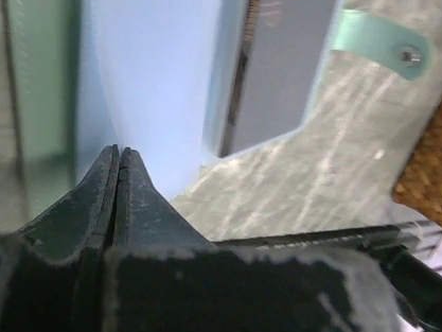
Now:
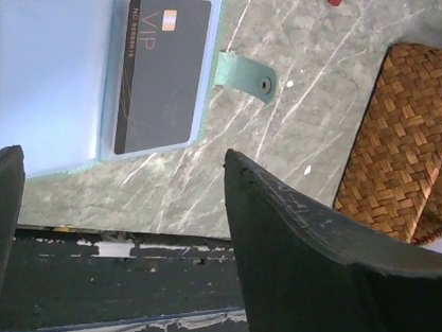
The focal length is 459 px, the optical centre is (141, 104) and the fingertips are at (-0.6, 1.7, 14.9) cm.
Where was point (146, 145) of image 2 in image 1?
[253, 142]
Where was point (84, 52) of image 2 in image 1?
[193, 41]
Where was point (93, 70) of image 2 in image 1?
[202, 60]
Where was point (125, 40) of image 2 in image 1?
[242, 18]
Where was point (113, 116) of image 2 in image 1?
[220, 113]
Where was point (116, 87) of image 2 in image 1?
[226, 78]
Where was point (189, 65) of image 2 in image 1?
[312, 38]
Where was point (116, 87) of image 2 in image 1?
[226, 78]
